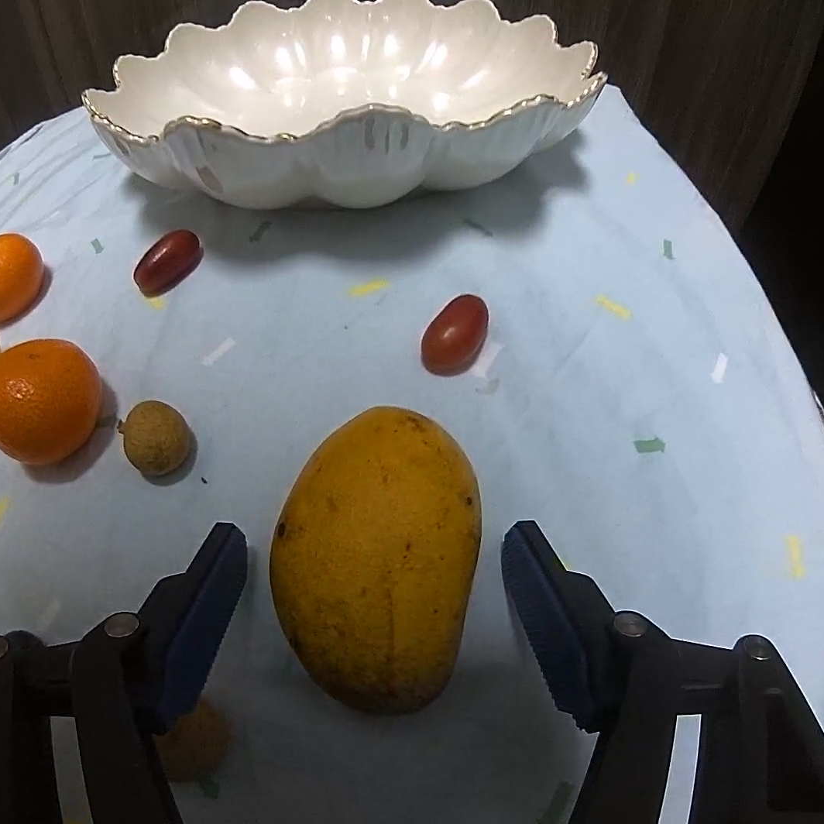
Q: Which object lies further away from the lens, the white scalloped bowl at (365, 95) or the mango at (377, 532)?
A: white scalloped bowl
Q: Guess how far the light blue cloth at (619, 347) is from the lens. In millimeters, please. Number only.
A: 159
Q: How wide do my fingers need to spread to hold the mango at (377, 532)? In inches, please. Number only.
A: 1.8
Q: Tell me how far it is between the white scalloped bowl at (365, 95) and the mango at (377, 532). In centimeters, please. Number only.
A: 29.6
